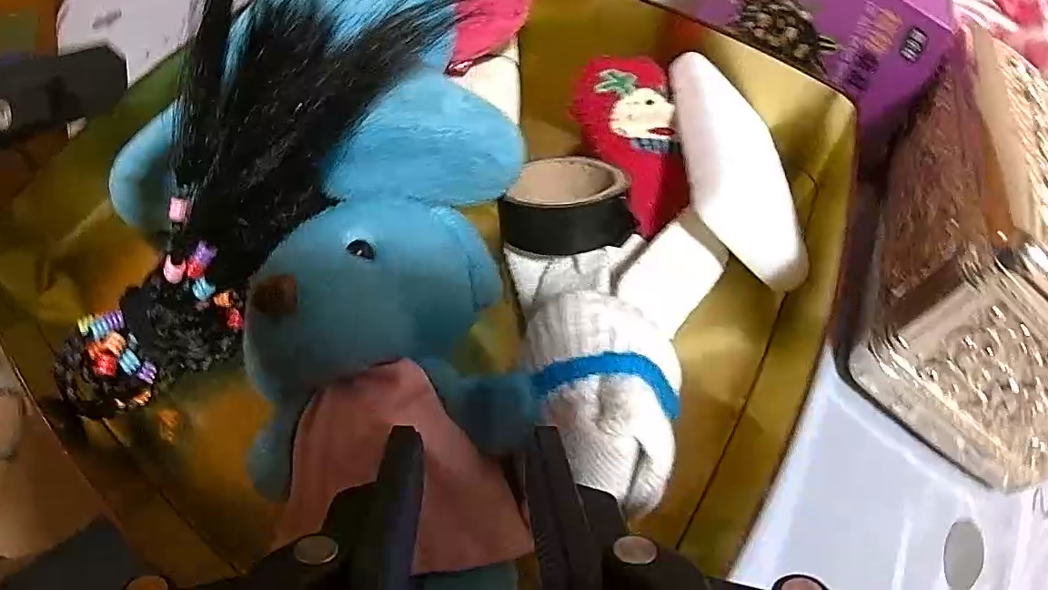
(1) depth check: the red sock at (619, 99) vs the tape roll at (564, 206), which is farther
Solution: the red sock
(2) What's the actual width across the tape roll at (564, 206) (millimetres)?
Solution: approx. 43 millimetres
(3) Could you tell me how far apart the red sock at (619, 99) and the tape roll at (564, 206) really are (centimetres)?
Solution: approx. 6.0 centimetres
